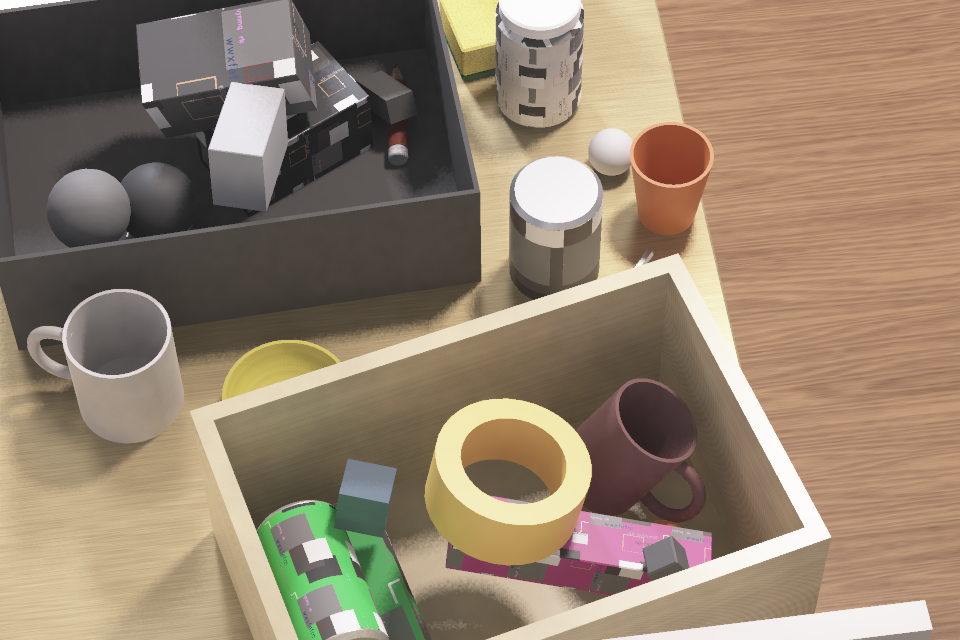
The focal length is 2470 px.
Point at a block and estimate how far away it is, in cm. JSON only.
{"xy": [388, 97], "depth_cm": 207.7}
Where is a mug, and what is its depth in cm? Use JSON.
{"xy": [118, 348], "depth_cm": 197.5}
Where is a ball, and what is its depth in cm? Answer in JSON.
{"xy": [610, 151], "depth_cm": 206.2}
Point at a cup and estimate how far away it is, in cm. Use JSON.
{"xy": [670, 175], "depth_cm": 206.6}
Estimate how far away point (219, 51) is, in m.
1.98
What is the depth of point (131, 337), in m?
1.97
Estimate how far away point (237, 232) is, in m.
1.92
